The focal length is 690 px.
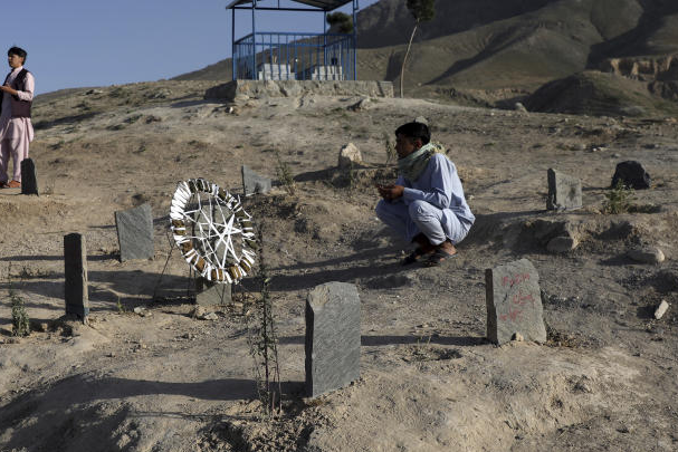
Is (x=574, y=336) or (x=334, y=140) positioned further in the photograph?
(x=334, y=140)

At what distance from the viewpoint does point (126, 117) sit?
57.5ft

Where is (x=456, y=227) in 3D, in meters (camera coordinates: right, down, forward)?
(1.03, 0.00, 6.25)

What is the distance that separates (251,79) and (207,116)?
7.98ft

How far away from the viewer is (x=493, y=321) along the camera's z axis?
14.7ft

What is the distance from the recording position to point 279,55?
19.6 metres

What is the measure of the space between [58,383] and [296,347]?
1514 millimetres

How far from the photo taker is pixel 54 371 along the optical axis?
4.58 meters

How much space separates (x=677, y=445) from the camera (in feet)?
11.4

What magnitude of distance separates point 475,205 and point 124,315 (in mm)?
4446

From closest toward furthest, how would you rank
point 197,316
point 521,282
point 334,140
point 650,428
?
point 650,428 < point 521,282 < point 197,316 < point 334,140

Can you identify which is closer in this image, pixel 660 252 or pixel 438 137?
pixel 660 252

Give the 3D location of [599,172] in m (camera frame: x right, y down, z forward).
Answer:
(3.80, -0.80, 10.45)

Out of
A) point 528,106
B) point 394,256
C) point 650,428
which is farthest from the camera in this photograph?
point 528,106

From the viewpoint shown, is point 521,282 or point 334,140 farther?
point 334,140

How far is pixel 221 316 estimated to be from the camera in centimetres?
594

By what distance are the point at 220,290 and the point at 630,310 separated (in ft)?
10.9

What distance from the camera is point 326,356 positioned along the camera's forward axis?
3682mm

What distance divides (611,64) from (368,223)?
62680 millimetres

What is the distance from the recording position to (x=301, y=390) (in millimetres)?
3771

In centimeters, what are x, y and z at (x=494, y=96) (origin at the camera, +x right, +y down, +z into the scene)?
(1298, -1093, 5882)

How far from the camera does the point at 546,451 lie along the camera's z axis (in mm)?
3432

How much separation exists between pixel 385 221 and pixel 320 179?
173 inches
